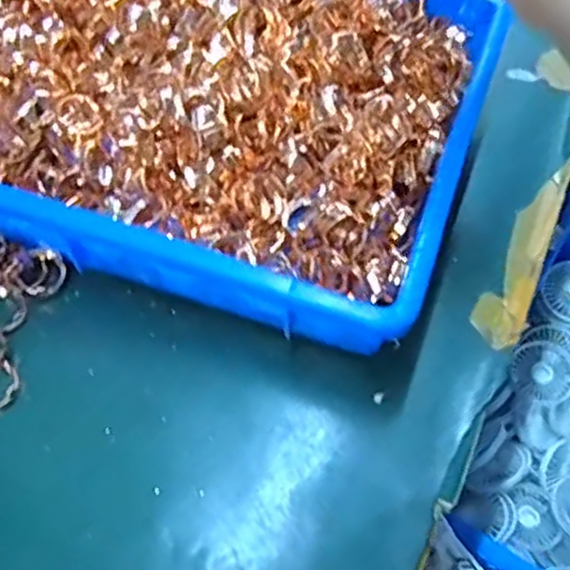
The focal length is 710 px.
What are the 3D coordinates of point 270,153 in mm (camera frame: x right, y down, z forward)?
(-8, -76, 434)

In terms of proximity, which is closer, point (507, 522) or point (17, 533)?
point (17, 533)

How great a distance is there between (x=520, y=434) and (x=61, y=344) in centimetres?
66.6

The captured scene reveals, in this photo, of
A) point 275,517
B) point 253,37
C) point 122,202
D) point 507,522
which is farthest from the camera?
point 507,522

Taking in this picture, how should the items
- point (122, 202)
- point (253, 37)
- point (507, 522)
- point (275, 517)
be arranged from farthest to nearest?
point (507, 522), point (253, 37), point (122, 202), point (275, 517)

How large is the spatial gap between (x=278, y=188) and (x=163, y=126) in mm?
74

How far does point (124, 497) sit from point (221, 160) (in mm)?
194

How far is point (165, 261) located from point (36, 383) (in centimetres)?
10.2

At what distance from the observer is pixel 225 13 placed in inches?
17.93

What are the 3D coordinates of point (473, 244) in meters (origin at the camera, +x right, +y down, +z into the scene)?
(0.129, -0.026, 0.483)

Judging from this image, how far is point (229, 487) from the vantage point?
36.0 cm

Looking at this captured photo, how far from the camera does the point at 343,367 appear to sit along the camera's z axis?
0.40m

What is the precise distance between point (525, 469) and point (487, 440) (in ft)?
0.19

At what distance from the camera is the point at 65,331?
0.40 meters

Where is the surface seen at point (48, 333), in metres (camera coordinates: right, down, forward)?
(-0.133, 0.029, 0.402)

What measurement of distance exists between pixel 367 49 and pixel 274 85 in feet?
0.20

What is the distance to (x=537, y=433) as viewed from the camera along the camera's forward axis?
0.89 meters

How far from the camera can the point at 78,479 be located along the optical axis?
366 mm

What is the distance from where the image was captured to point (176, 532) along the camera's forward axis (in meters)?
0.35

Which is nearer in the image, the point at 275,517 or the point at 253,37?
the point at 275,517

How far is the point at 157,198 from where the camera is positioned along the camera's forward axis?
397mm

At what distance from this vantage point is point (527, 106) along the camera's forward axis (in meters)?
0.50

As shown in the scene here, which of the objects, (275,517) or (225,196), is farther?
(225,196)
